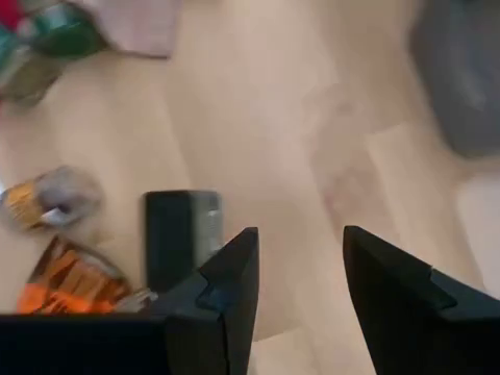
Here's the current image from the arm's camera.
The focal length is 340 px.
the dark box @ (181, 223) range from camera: 7.5 in
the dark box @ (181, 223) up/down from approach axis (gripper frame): Down by 1.2 in
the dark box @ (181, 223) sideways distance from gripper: Left by 2.3 in
